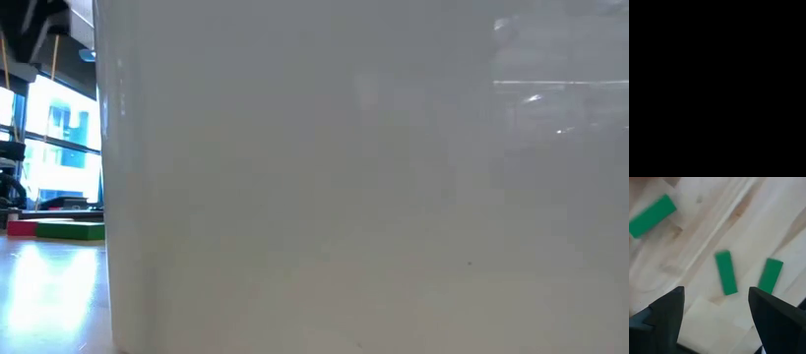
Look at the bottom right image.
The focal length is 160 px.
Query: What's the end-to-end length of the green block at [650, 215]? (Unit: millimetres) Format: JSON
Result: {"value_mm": 75}
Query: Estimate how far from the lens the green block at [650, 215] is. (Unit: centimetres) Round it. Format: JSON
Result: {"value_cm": 22}
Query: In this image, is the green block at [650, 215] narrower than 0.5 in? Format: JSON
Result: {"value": false}
